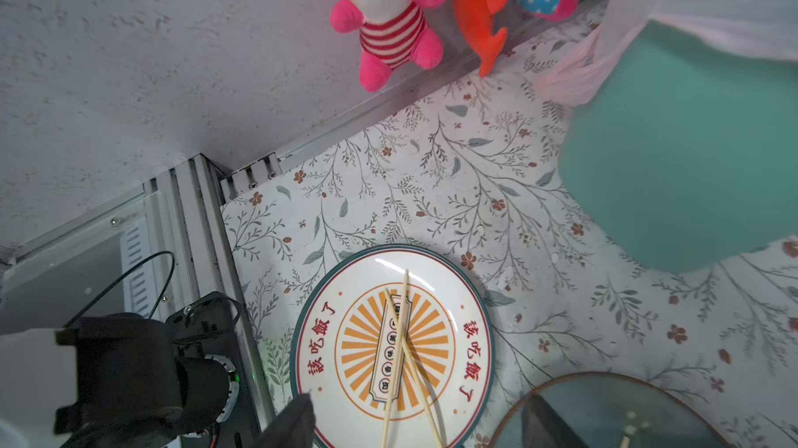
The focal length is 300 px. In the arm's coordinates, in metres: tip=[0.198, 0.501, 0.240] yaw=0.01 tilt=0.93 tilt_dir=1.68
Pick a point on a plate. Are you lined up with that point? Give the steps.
Plate: at (342, 344)
Spot straight below the gripper: (447, 407)
Offset right in the picture ≈ -0.107 m
Offset up in the picture ≈ 0.053 m
Picture right, in the arm's axes = (cos(yaw), sin(yaw)) = (cos(0.01), sin(0.01)) = (1.000, 0.010)
Picture up, in the arm's axes = (-sin(yaw), cos(yaw)) = (-0.010, 1.000)
Move = offset right × picture right + offset up × picture up = -0.107 × (1.000, 0.010) + 0.053 × (-0.010, 1.000) = (-0.108, 0.052) m
Goal = tip + move = (0.198, 0.501) + (-0.108, 0.052) = (0.090, 0.553) m
Distance to move = √((-0.108)² + 0.052²) = 0.120 m
Lined up (within 0.02 m)? 0.120 ≥ 0.02, so no
